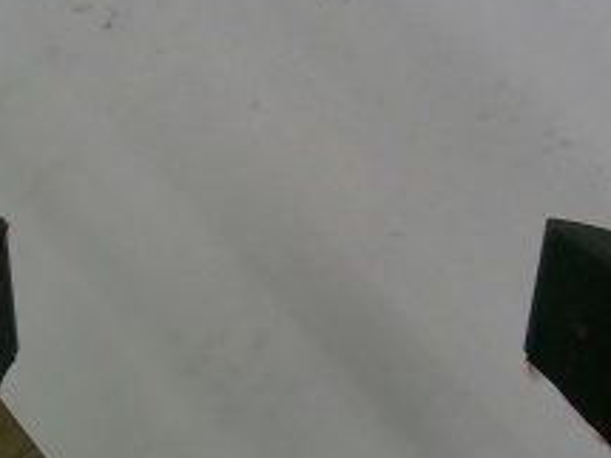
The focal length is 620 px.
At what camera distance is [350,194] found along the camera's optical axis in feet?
0.86

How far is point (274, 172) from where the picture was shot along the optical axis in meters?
0.26

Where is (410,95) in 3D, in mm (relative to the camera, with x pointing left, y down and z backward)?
(-42, -55, -263)

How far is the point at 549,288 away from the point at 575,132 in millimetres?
179

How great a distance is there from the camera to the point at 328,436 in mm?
254

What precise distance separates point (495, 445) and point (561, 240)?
0.585 ft

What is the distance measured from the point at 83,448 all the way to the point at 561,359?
0.22 meters

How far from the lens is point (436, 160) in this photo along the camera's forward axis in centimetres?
26.1

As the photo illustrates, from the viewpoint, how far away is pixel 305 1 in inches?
10.54

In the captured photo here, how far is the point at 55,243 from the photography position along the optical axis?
0.862 feet

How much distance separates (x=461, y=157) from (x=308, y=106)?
0.215ft

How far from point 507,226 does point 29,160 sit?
206 mm

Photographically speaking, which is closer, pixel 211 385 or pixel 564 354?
pixel 564 354

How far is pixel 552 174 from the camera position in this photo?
259 mm

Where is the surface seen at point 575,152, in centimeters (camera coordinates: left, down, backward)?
(-10.4, -3.0, -26.0)

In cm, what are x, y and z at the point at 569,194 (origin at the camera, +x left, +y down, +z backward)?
(-10.2, -1.4, -25.8)

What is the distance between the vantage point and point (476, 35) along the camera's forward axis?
0.26 metres

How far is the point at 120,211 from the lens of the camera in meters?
0.26

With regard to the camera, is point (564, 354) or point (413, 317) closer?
point (564, 354)

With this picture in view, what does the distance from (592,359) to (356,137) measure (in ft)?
0.59

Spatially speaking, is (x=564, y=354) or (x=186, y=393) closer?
(x=564, y=354)
